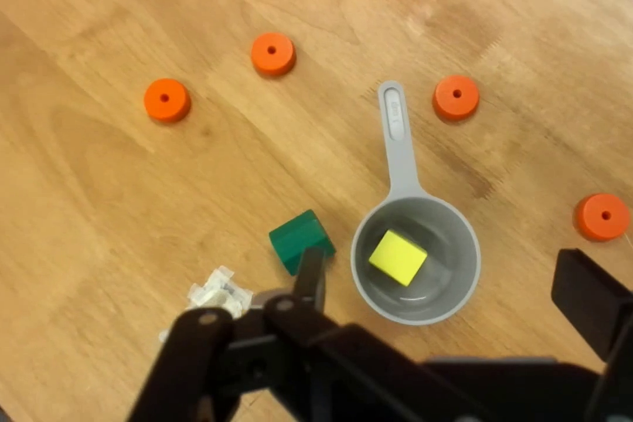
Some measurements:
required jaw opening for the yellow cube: 1.3 inches
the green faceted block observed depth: 12.1 inches
